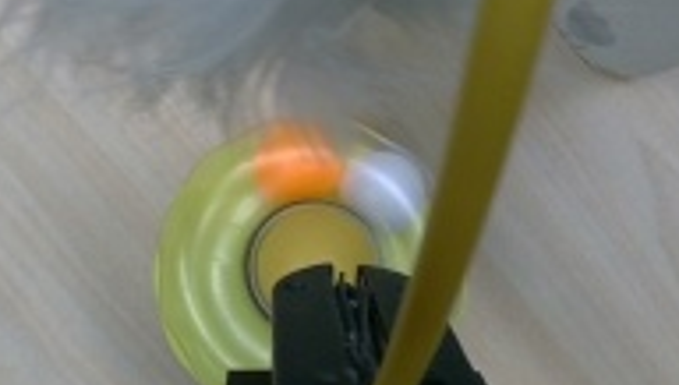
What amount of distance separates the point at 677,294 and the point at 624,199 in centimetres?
4.2

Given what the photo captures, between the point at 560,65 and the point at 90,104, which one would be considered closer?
the point at 90,104

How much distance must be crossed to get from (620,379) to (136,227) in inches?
7.42

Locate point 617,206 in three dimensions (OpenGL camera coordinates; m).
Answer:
(0.101, -0.006, -0.293)

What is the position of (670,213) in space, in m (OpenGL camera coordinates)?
(0.122, -0.009, -0.295)

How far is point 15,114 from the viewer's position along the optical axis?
26.7 cm

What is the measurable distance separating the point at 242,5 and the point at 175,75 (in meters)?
0.03

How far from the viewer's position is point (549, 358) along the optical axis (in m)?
0.29

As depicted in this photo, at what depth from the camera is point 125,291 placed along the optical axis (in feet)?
0.89

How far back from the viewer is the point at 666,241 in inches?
11.61

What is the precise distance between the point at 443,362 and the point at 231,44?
0.21m

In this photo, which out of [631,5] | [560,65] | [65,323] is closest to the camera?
[631,5]

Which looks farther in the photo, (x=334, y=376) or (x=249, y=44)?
(x=249, y=44)

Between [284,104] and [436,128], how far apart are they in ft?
0.18

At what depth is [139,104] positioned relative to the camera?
0.27 m

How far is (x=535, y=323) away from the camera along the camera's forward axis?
28.8 cm

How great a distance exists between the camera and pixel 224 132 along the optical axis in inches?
10.87

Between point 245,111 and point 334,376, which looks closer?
point 334,376

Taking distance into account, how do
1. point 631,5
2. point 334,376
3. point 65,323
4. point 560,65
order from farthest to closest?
point 560,65 > point 65,323 > point 631,5 > point 334,376

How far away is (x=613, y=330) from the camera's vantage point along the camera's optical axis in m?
0.29

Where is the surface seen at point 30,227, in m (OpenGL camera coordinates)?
(-0.110, -0.012, -0.266)

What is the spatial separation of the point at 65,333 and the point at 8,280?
0.03 metres

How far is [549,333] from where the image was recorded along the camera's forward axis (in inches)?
11.36
